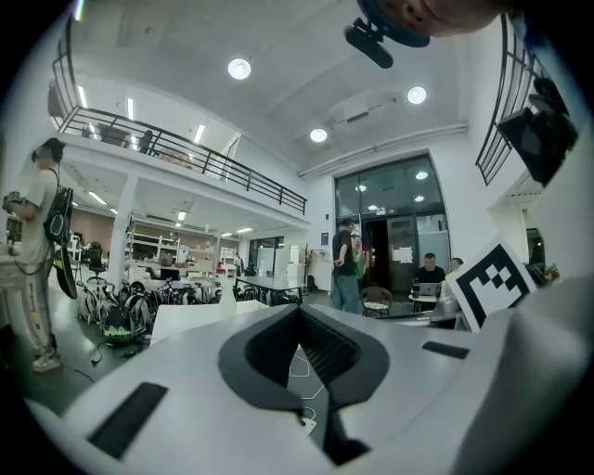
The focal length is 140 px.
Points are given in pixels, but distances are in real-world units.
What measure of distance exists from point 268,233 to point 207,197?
3.875m

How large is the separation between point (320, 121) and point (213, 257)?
504.7 cm

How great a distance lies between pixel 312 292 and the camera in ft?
15.140

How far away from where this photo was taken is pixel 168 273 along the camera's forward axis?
2575 millimetres

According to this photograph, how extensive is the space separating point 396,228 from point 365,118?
3.452 metres

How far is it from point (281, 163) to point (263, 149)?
0.898 metres

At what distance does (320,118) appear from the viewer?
3.625m

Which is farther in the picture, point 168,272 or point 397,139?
point 397,139

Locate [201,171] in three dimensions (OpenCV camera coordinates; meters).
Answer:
(-2.408, -1.683, 2.982)

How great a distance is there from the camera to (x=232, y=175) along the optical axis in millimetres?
3590

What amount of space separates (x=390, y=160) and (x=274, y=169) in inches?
159.72

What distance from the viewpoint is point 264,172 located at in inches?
172.93

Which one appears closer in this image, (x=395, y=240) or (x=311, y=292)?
(x=395, y=240)

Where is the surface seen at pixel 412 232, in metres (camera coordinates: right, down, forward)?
(3.301, -0.137, 3.341)

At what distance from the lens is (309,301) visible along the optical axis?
3.653m

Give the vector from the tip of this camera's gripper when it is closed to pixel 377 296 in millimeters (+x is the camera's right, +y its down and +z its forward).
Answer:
(1404, 988, 2049)

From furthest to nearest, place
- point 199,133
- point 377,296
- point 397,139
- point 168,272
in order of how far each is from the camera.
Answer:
point 199,133, point 397,139, point 168,272, point 377,296

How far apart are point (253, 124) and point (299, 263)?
502.4 centimetres

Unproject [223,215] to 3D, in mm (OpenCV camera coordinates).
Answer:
(-2521, -739, 4474)

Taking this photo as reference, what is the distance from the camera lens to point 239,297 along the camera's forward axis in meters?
2.655

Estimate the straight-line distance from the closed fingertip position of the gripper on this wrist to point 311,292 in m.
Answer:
4.892

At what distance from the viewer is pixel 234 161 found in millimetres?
3407

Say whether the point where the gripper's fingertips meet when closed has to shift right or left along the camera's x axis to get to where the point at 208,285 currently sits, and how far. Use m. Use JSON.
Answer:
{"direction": "left", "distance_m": 1.861}

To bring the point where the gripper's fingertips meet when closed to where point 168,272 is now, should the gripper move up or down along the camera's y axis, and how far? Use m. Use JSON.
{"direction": "down", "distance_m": 0.776}

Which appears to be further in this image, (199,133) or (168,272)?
(199,133)

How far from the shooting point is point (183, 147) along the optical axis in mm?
2443

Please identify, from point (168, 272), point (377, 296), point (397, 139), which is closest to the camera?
point (377, 296)
